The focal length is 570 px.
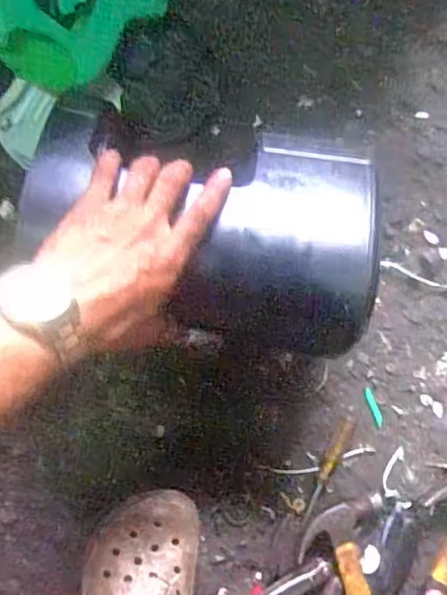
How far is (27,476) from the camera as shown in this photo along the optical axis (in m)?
0.572

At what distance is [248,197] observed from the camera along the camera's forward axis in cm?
43.3

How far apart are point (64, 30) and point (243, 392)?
0.357 m

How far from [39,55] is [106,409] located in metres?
0.323

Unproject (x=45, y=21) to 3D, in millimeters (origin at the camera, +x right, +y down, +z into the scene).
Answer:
(-134, -209, 457)

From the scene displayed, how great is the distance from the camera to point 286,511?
571 millimetres

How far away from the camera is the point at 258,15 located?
0.585 m

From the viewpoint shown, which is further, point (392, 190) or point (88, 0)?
point (392, 190)

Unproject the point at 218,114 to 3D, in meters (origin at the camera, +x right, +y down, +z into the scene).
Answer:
(-0.004, -0.181, 0.582)

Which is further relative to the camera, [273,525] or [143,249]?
[273,525]

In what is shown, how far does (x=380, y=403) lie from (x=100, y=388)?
0.288 metres

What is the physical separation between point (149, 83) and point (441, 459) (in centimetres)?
47.2

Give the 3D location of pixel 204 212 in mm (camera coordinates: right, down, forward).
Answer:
(-13, -60, 412)

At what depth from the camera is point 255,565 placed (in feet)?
1.867

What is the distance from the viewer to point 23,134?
1.736ft

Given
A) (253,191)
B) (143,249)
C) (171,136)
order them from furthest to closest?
(171,136)
(253,191)
(143,249)

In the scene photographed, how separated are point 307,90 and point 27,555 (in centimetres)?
55.2

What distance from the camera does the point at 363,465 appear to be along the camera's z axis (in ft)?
1.873

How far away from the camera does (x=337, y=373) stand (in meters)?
0.575

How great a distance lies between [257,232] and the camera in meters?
0.421

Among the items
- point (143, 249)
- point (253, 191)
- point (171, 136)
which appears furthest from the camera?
point (171, 136)

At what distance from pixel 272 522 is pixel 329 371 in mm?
167
